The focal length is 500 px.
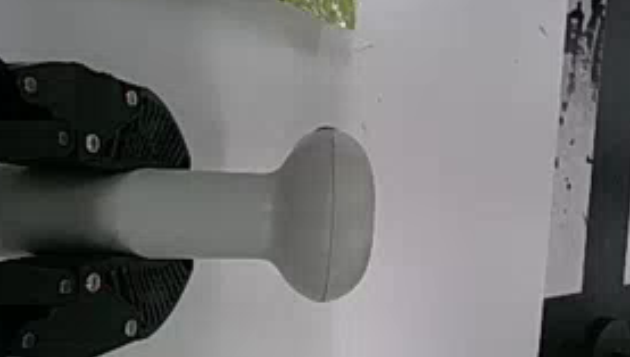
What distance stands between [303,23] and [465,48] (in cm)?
13.8

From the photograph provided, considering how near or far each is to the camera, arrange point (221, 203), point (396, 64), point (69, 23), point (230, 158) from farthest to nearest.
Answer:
point (396, 64) > point (230, 158) > point (69, 23) > point (221, 203)

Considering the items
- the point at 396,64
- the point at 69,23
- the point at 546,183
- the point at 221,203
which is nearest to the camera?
the point at 221,203

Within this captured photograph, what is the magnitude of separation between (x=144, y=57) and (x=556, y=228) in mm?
1742

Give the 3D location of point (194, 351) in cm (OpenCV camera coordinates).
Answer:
(-6.6, 9.6, 27.1)

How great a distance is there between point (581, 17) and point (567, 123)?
1.257 ft

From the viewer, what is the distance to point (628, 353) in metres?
1.920

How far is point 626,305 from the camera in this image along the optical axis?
78.87 inches

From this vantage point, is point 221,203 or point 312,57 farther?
point 312,57

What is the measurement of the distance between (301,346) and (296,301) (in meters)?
0.030

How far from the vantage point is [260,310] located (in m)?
0.290

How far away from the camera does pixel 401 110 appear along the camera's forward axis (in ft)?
1.110

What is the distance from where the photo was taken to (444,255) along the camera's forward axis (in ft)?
1.197

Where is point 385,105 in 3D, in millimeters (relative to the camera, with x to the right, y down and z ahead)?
(47, -48, 331)

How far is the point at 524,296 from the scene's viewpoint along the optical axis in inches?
16.41

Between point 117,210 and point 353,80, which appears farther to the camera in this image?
point 353,80

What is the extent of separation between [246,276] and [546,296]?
1692 mm

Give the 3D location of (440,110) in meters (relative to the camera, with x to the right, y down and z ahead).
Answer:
(0.091, -0.049, 0.357)

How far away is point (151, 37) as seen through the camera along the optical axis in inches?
10.01

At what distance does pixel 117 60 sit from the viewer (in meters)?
0.246

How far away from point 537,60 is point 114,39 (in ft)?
1.088

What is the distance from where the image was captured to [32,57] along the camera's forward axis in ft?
0.751

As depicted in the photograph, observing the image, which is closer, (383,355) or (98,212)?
(98,212)
